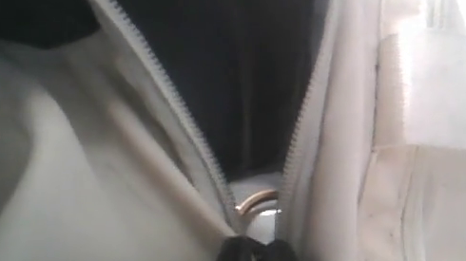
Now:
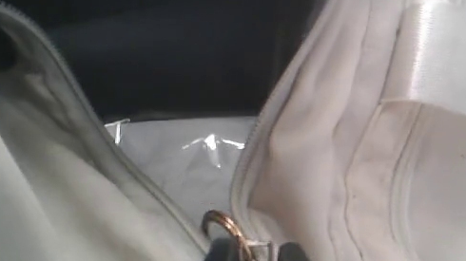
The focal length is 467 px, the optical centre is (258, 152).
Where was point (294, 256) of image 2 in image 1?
on the gripper
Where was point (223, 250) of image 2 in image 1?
on the gripper
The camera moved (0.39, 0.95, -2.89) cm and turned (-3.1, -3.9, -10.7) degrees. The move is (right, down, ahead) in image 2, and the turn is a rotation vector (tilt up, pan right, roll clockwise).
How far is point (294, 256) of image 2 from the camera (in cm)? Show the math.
In image 1: it moves with the camera, so can't triangulate
Depth ≈ 10.8 cm
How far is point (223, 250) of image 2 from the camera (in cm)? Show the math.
In image 1: it moves with the camera, so can't triangulate
Depth ≈ 10.8 cm
